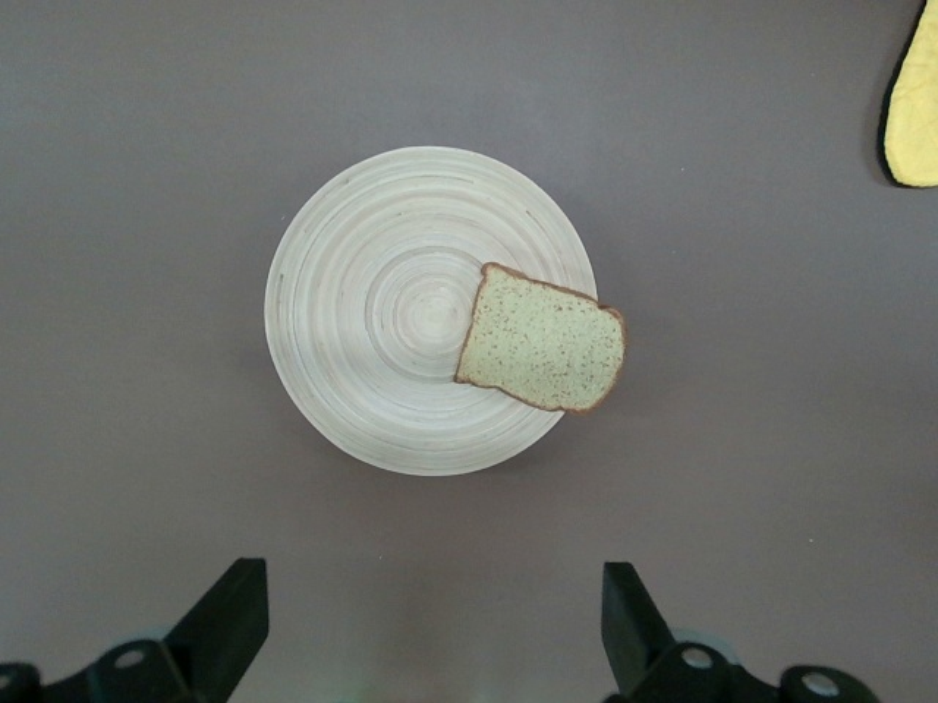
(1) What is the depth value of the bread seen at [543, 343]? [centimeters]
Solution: 51 centimeters
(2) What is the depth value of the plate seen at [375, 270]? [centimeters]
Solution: 53 centimeters
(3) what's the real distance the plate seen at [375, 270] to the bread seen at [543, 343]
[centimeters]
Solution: 17 centimeters
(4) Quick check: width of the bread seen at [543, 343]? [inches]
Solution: 5 inches
